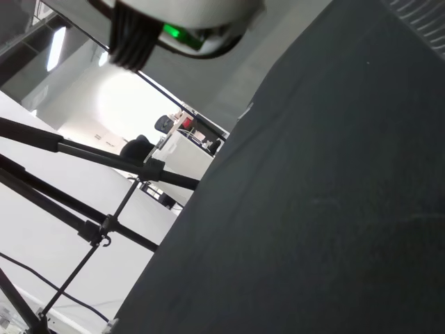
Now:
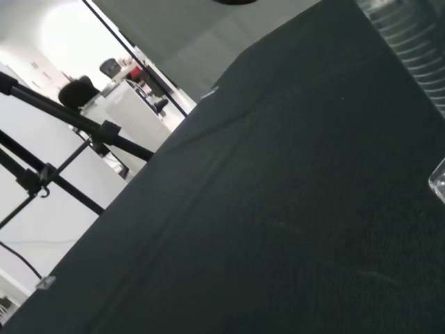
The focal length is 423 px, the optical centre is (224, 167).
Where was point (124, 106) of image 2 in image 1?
[179, 154]
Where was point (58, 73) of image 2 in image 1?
[120, 140]
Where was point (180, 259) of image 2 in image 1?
[225, 268]
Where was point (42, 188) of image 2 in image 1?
[103, 238]
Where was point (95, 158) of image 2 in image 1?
[161, 209]
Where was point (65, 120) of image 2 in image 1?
[111, 165]
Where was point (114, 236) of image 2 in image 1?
[167, 265]
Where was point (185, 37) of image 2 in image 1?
[223, 75]
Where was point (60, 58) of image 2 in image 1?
[119, 126]
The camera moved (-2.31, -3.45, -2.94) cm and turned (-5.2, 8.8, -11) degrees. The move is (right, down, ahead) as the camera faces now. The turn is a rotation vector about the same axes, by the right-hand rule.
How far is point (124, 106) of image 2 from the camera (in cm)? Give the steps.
In image 1: (179, 154)
Lens distortion: small
Corrected for the turn = (179, 154) rotated by (5.2, -8.8, 11) degrees = (119, 100)
Shift in y = 100 − 106 = -6 px, too small to triangulate
Estimated depth ≈ 234.6 cm
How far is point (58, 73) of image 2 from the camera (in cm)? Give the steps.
In image 1: (120, 140)
Lens distortion: small
Corrected for the turn = (120, 140) rotated by (5.2, -8.8, 11) degrees = (58, 72)
Shift in y = 72 − 73 = -1 px, too small to triangulate
Estimated depth ≈ 639.6 cm
